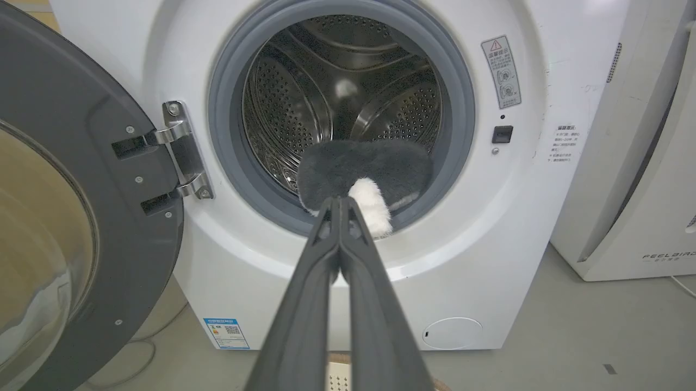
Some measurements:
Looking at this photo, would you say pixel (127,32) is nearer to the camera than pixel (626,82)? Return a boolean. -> True
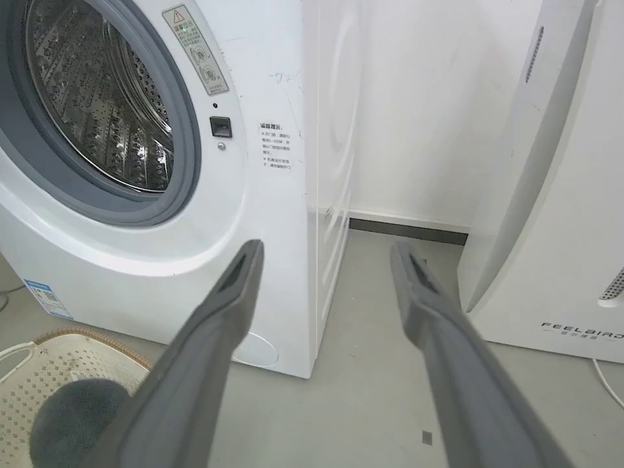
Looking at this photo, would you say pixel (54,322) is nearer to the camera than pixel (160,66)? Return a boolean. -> False
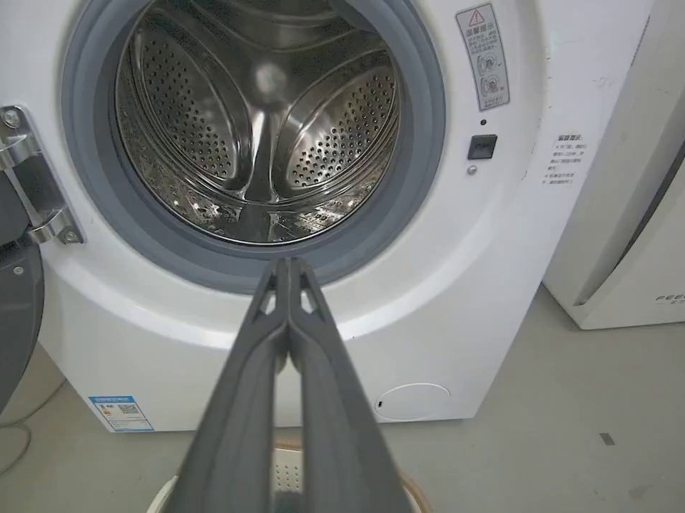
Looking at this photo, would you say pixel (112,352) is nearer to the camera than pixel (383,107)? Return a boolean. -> False
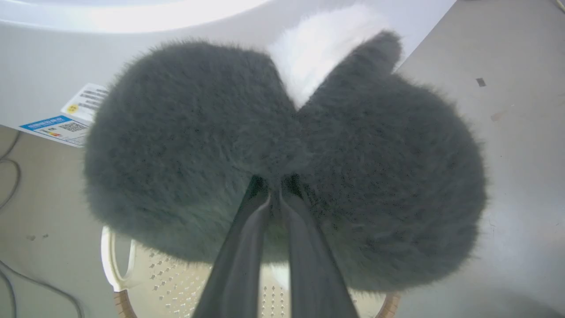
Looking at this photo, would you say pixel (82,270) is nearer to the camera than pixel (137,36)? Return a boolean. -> False
